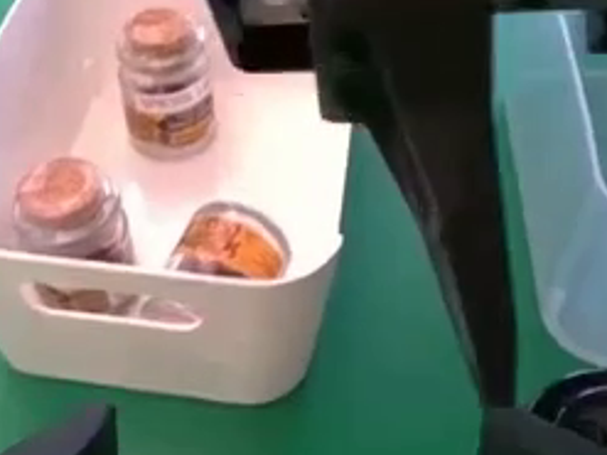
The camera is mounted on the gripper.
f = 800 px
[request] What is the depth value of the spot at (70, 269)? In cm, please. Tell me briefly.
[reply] The range from the camera to the spot at (70, 269) is 23 centimetres.
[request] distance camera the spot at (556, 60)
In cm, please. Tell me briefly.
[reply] From the viewpoint of this photo, the spot at (556, 60) is 32 centimetres away.
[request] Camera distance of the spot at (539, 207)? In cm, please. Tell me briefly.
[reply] The range from the camera to the spot at (539, 207) is 33 centimetres.
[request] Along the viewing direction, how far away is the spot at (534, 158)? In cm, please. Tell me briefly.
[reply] The spot at (534, 158) sits 34 centimetres from the camera.
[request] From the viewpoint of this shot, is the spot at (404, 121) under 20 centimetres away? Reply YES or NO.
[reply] YES.
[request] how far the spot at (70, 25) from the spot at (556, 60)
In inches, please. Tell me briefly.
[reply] The distance of the spot at (70, 25) from the spot at (556, 60) is about 8 inches.
